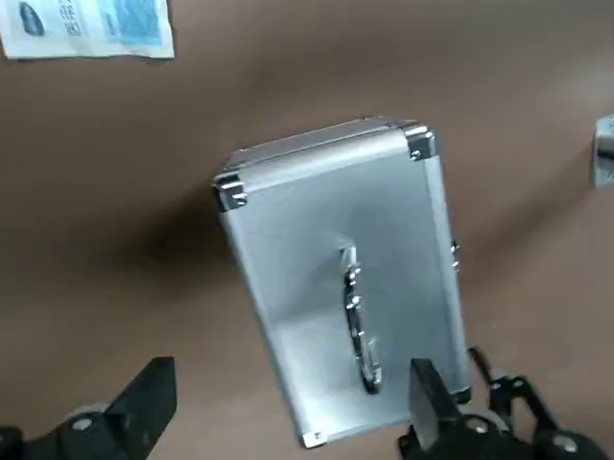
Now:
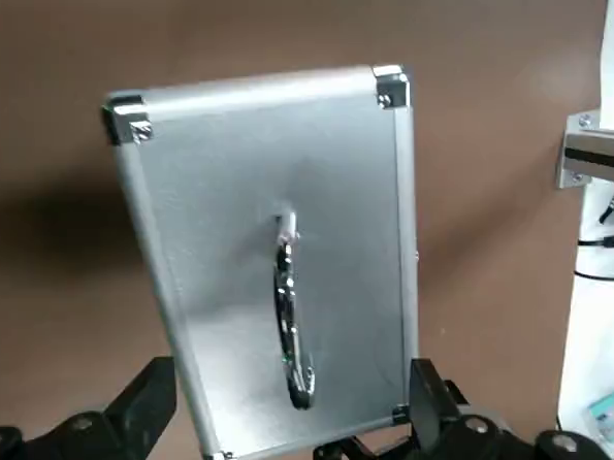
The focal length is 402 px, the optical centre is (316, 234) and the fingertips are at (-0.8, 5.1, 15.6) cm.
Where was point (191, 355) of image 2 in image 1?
[284, 357]
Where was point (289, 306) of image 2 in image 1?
[357, 318]
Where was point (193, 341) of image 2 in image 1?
[285, 347]
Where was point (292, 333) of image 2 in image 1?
[360, 338]
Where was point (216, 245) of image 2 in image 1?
[297, 274]
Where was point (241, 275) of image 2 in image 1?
[318, 293]
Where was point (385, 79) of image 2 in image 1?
[414, 138]
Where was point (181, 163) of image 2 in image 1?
[268, 218]
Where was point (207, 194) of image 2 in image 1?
[288, 237]
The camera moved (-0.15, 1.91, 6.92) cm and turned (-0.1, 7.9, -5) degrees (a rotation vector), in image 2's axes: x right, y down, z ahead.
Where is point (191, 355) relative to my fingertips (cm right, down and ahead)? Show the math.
Match in image 1: (284, 357)
Lens distortion: small, but the shift is too small to rely on once the turn is undone
Depth by eye ≈ 23.2 cm
Right of the camera = (x - centre x) × depth / focal length = (191 - 316) × 23.2 / 402 = -7.2 cm
Down from the camera = (y - centre y) × depth / focal length = (355 - 234) × 23.2 / 402 = 7.0 cm
From the fingertips = (right, down, depth) - fingertips = (-7.2, 7.0, 23.2) - (-0.8, 5.1, 15.6) = (-6.4, 1.9, 7.6) cm
Would closing now pinch that exact spot? no
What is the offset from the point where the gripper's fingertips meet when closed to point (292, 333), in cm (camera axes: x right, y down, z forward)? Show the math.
Match in image 1: (360, 338)
Lens distortion: small
Corrected for the turn = (360, 338) rotated by (0.1, -7.9, 5) degrees = (295, 338)
Disparity in y = 338 - 333 = 5 px, too small to triangulate
Depth by eye ≈ 21.6 cm
Right of the camera = (x - centre x) × depth / focal length = (292 - 316) × 21.6 / 402 = -1.3 cm
Down from the camera = (y - centre y) × depth / focal length = (333 - 234) × 21.6 / 402 = 5.3 cm
From the fingertips = (right, down, depth) - fingertips = (-1.3, 5.3, 21.6) - (-0.8, 5.1, 15.6) = (-0.5, 0.2, 6.0) cm
Would closing now pinch that exact spot? no
